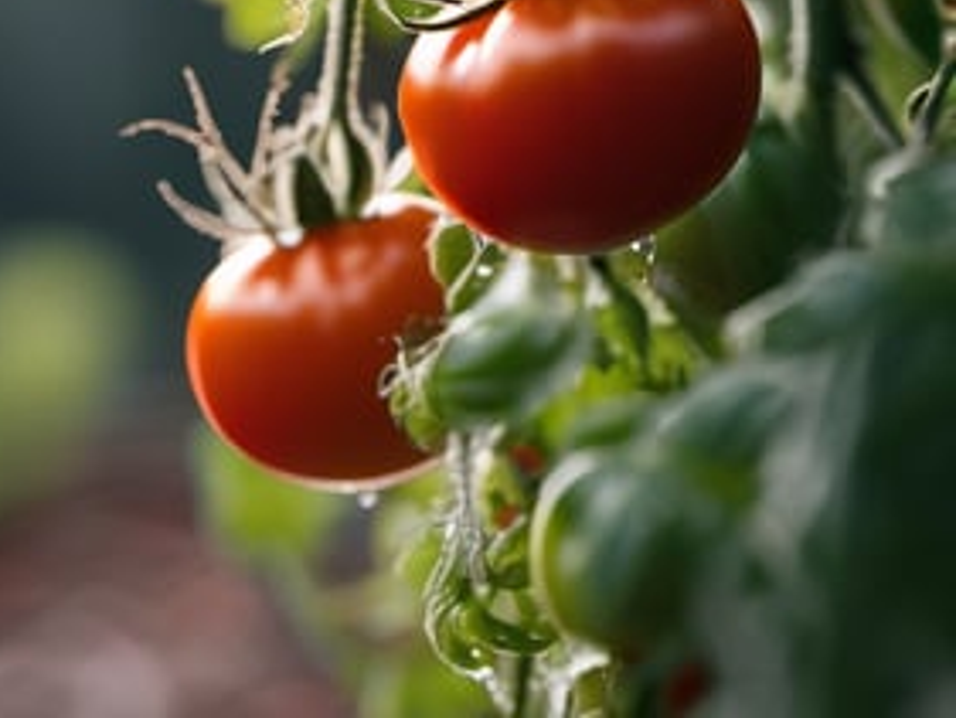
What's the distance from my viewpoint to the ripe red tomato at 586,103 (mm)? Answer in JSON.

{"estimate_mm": 510}

